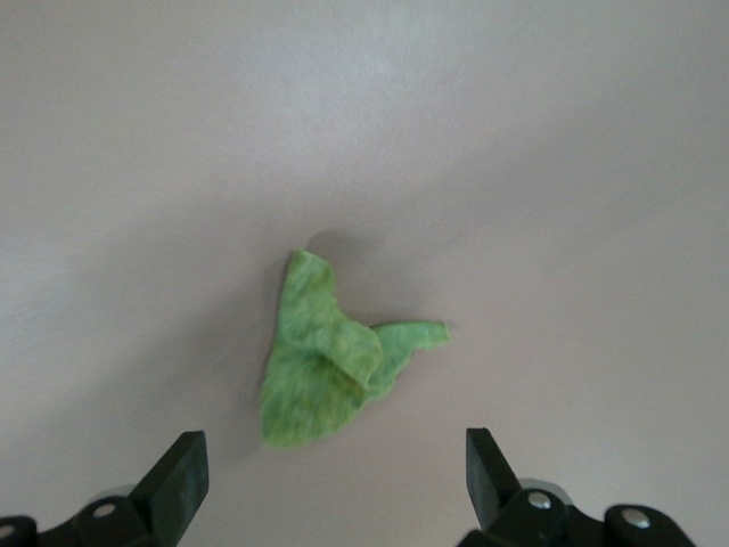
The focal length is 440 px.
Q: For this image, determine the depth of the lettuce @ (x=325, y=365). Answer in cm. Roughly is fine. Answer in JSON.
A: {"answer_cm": 25}
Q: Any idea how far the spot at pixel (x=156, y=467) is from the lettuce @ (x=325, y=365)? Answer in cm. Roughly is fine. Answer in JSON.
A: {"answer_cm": 13}
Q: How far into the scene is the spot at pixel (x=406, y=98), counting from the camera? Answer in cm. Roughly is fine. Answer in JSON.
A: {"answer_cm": 22}
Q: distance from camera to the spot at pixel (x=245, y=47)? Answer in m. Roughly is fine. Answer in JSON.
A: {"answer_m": 0.20}
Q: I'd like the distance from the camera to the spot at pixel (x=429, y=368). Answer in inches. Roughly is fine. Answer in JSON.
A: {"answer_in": 10}
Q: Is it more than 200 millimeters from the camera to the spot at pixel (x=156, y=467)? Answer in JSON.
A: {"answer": false}
